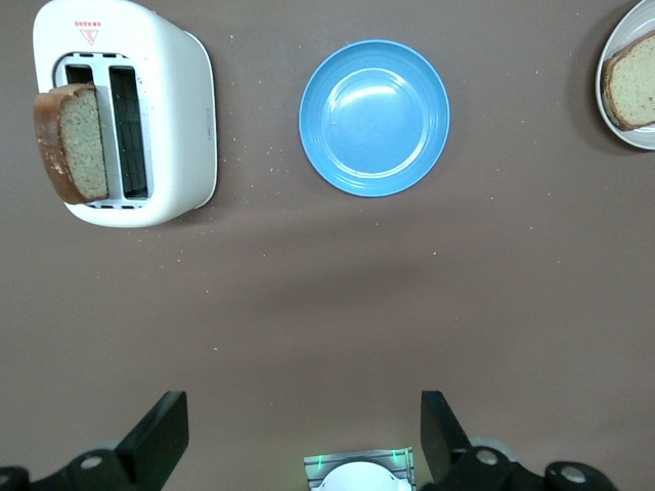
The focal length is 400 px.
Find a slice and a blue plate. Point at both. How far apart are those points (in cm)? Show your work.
Slice: at (67, 120), depth ≈ 34.0 cm
Blue plate: at (374, 118), depth ≈ 53.6 cm
Offset in the image plane ≈ 29.4 cm
Depth offset = 53.6 - 34.0 = 19.6 cm
Distance = √(offset in the image plane² + depth offset²) = √(29.4² + 19.6²) = 35.3 cm
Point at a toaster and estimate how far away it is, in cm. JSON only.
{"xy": [148, 69], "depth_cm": 37.7}
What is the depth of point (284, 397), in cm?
67.1
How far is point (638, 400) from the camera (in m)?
0.672
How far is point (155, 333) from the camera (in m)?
0.637
